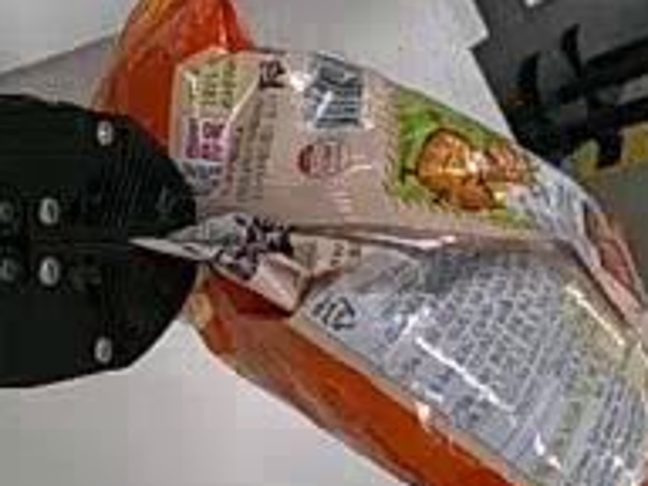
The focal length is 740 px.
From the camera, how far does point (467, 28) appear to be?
6.461ft

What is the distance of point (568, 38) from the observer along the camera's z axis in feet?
7.991

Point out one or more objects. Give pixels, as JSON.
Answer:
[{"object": "orange snack bag", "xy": [457, 376]}]

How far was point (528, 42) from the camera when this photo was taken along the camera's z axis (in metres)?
2.225

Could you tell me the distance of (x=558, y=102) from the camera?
7.187 ft

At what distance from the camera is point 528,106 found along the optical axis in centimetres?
213.9

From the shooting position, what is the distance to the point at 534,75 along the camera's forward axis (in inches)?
85.48
